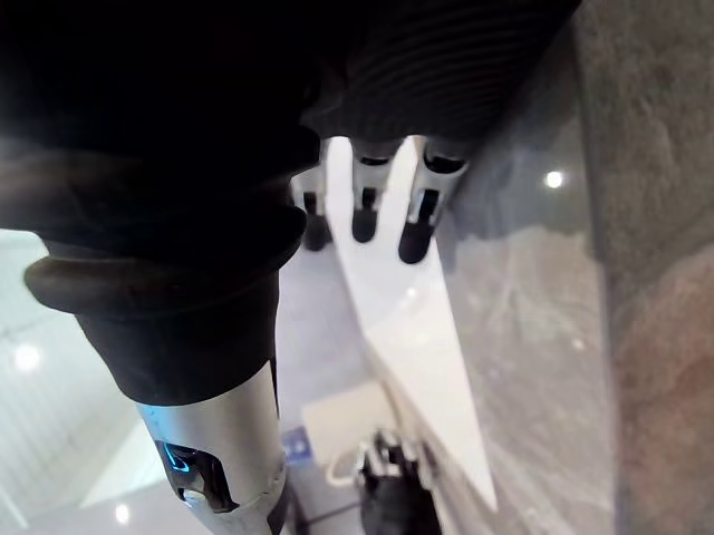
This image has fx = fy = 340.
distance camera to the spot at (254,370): 7 cm
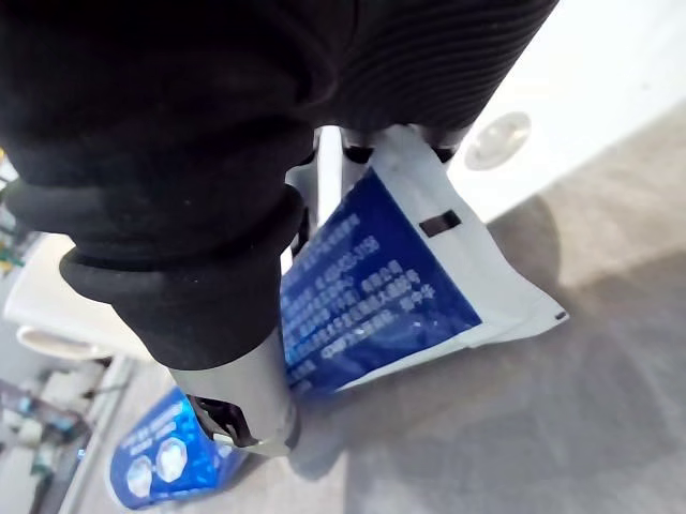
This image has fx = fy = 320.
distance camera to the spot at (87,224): 5 cm
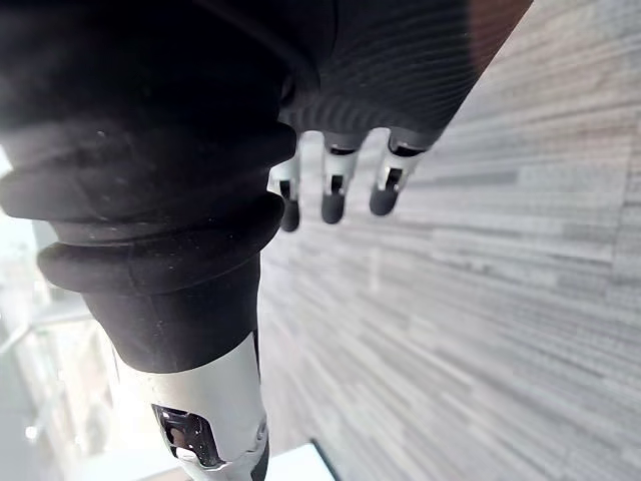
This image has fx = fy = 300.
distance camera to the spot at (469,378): 74 cm
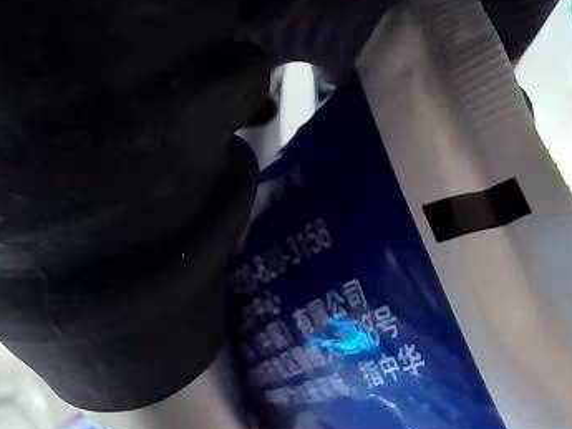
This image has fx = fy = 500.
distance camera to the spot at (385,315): 11 cm
